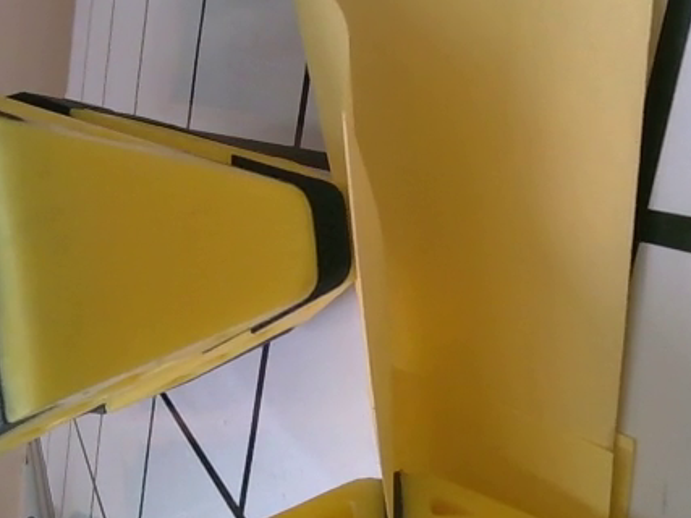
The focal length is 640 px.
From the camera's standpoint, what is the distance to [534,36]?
88 mm

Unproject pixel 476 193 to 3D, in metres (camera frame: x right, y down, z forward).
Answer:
(0.020, -0.010, 0.096)

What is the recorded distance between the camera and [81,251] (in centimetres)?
7.5

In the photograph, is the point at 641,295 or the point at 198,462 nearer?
the point at 641,295

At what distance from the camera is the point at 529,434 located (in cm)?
8.5

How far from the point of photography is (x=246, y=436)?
17.8cm

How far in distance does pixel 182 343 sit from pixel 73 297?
1.3 centimetres

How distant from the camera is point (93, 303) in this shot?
7.5 cm

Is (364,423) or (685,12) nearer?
(685,12)

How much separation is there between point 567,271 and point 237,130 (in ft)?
0.46

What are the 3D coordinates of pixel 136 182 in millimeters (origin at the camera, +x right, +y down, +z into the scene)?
(-24, -9, 77)

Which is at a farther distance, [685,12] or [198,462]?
[198,462]

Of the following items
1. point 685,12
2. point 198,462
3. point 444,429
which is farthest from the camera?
point 198,462

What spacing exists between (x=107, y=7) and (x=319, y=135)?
341 mm

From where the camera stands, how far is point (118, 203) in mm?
76

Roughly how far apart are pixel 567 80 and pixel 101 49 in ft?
1.39

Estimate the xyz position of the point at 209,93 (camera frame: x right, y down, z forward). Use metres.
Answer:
(-0.047, -0.058, 0.227)

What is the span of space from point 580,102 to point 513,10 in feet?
0.06

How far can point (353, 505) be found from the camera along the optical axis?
79 millimetres

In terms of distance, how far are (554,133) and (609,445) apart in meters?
0.04

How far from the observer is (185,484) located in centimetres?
22.2

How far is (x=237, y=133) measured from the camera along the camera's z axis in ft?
0.66

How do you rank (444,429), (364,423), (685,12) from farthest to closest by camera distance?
(364,423) > (444,429) > (685,12)
